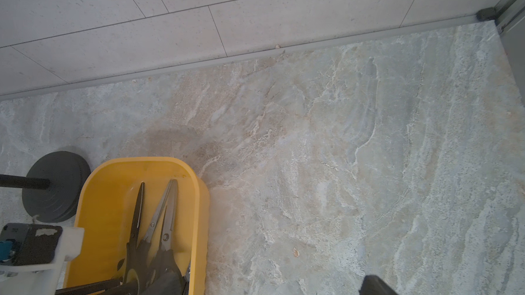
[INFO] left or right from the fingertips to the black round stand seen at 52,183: left
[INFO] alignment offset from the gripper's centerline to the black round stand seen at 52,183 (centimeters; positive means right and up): -36.4, -7.8
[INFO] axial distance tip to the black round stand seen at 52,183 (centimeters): 22.2
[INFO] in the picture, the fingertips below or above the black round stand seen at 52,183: below
